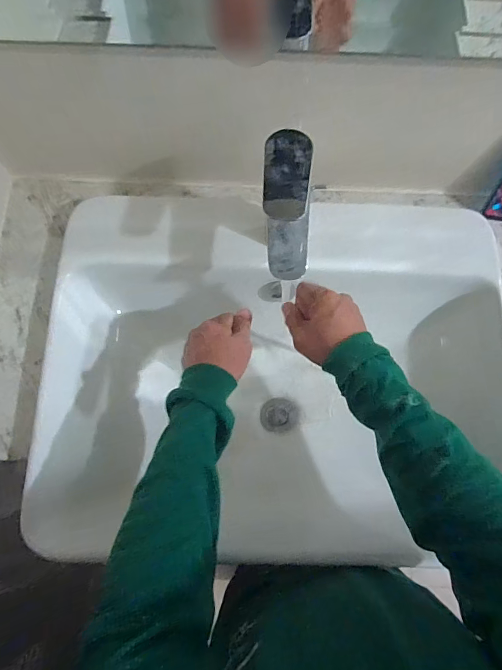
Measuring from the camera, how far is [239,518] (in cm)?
51.3

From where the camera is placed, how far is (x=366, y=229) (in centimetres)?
54.6

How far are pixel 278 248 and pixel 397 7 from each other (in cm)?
65.4

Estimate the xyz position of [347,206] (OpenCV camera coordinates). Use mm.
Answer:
(131, -167, 538)

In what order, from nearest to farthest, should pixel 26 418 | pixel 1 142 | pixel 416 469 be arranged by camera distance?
pixel 416 469
pixel 26 418
pixel 1 142

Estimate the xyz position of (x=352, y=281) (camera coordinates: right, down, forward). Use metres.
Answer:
(0.143, -0.072, 0.555)

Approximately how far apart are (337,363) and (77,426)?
13.57 inches

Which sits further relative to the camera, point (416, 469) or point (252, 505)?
point (252, 505)

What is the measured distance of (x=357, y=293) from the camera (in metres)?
0.56

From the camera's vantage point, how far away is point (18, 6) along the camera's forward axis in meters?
0.68

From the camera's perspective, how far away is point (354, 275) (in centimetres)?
55.3

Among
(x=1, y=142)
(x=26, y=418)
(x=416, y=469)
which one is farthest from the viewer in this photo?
(x=1, y=142)

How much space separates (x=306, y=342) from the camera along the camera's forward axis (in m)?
0.41

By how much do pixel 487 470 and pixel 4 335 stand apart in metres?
0.59

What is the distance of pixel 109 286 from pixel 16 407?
0.20 m

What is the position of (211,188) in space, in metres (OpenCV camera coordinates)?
(-0.054, -0.209, 0.613)

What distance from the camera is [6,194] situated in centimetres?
62.0

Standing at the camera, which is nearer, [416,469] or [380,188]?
[416,469]

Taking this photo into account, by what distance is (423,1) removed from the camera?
0.73 meters

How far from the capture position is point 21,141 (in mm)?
610

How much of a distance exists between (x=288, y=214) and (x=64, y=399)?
1.176 feet

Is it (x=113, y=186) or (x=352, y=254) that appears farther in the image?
(x=113, y=186)

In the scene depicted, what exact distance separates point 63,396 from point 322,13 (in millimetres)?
612
